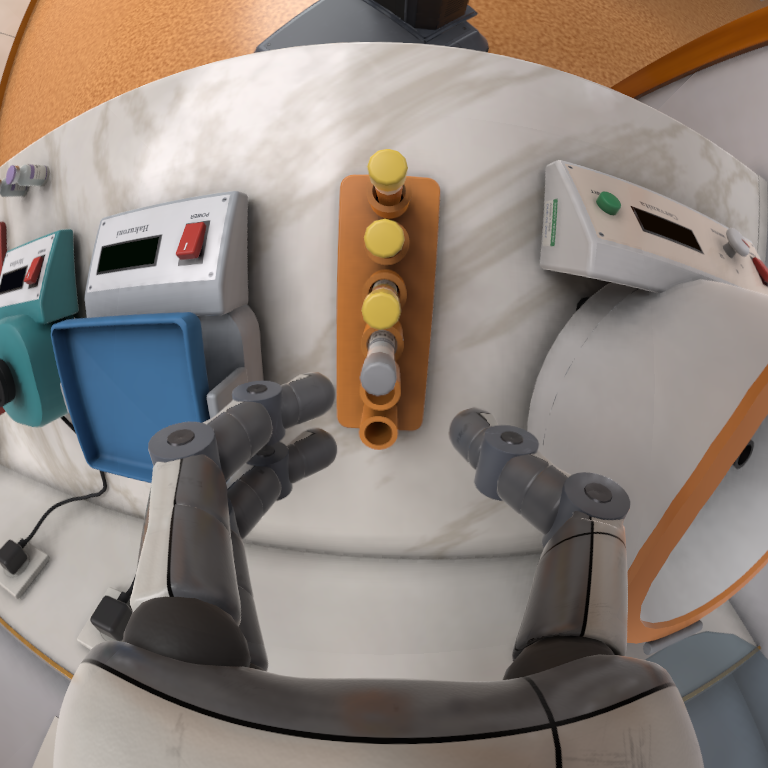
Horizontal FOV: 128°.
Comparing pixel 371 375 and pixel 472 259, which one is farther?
pixel 472 259

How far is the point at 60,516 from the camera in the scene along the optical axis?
328 millimetres

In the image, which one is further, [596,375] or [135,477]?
[135,477]

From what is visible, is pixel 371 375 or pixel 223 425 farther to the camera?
pixel 371 375

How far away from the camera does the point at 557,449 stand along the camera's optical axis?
21.7 centimetres

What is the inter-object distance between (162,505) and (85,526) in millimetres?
504

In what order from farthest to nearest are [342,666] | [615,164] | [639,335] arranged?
1. [342,666]
2. [615,164]
3. [639,335]

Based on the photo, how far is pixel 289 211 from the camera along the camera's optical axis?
0.24m

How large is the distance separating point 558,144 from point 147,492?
0.58 metres

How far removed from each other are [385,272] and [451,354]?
3.92 inches

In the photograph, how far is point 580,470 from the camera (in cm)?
18.2

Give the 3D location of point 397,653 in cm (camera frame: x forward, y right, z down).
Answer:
(25.4, 1.3, 25.3)

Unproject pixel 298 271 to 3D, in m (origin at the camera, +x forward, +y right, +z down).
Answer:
(0.258, -0.068, -0.089)

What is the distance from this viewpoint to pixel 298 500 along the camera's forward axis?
13.54 inches

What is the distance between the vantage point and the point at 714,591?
0.516ft

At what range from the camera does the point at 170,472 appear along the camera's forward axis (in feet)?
0.20

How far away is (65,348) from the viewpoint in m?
0.19

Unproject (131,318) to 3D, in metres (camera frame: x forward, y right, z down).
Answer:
(0.175, -0.160, -0.041)

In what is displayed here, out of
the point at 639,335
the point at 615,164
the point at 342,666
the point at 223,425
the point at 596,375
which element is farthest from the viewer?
the point at 342,666

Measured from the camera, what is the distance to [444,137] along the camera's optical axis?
0.21 m

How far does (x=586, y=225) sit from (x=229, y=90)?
29.8cm

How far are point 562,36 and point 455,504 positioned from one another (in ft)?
5.18

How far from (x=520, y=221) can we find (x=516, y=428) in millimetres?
203
